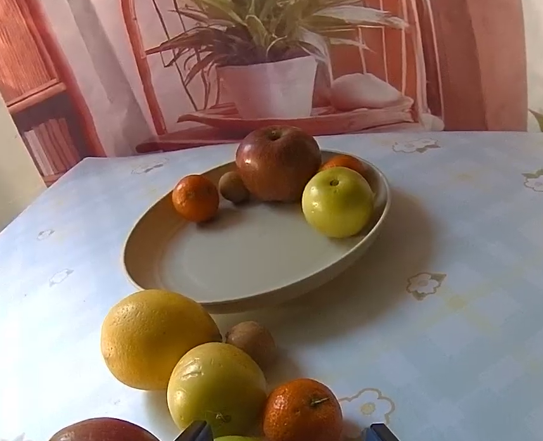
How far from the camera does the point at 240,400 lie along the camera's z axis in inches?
7.54

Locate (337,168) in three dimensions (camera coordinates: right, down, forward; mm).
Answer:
(44, -36, 318)

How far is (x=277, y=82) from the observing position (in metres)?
0.610

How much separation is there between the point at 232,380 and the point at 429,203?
21.8 centimetres

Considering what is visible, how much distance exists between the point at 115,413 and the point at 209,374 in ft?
0.293

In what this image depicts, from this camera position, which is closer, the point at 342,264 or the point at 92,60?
the point at 342,264

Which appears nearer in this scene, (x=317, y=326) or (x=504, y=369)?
(x=504, y=369)

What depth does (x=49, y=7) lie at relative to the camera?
633 mm

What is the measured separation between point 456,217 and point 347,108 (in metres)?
0.313

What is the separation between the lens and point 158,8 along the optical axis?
0.599 metres

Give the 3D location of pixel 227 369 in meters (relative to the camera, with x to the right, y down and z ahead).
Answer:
(-0.020, 0.064, 0.197)

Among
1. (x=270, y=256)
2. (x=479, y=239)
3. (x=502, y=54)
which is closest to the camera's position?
(x=479, y=239)

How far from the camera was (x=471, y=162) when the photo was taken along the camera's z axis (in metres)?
0.385

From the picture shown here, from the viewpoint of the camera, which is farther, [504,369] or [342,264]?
[342,264]

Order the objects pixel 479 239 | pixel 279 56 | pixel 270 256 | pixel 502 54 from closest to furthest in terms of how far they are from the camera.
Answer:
pixel 479 239, pixel 270 256, pixel 502 54, pixel 279 56

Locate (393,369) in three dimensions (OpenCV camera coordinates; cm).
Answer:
(6.1, 7.3, 22.1)

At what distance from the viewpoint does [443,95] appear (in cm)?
55.1

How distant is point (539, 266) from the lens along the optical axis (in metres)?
0.256

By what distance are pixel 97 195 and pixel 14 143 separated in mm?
574

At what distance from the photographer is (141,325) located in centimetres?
22.5

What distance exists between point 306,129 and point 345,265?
0.385 m

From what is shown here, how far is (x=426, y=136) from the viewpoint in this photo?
1.499 ft

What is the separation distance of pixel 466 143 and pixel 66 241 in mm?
404
